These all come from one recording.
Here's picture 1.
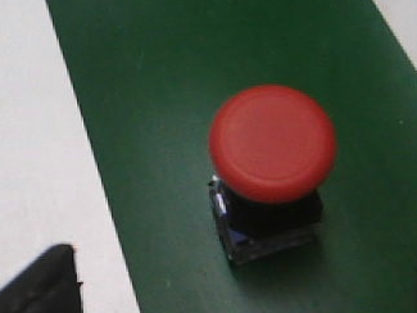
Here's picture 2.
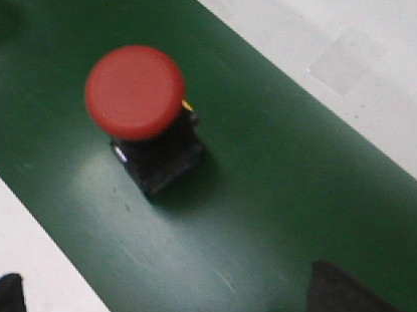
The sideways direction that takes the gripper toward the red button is left.
